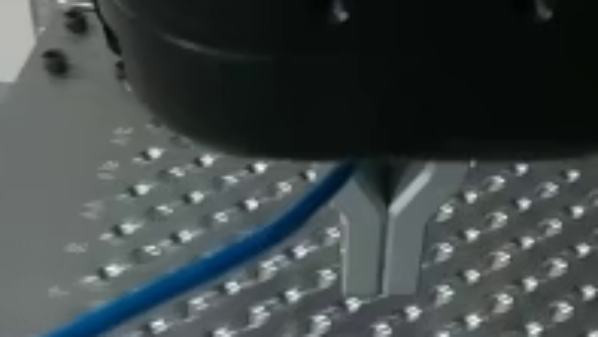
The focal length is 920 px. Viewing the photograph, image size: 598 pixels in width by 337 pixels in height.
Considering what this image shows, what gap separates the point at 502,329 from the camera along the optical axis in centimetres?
29.7

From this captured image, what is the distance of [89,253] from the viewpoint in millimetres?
309

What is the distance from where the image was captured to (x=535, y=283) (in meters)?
0.312

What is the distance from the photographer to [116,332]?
285 millimetres

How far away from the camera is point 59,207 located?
0.324 metres

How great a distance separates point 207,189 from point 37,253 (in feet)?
0.210

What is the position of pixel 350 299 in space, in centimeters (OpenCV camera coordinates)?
(1.7, 4.3, 29.9)

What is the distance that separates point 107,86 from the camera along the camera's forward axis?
0.377 m

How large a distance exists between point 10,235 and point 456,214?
0.516ft

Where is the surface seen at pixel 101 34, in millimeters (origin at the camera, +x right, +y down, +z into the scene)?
(-85, -57, 403)

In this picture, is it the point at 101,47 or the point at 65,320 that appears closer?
the point at 65,320

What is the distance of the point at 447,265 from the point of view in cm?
31.7

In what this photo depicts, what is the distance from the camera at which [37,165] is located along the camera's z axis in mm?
340

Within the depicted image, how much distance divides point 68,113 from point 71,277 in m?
0.085

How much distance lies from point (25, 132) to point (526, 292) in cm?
19.4
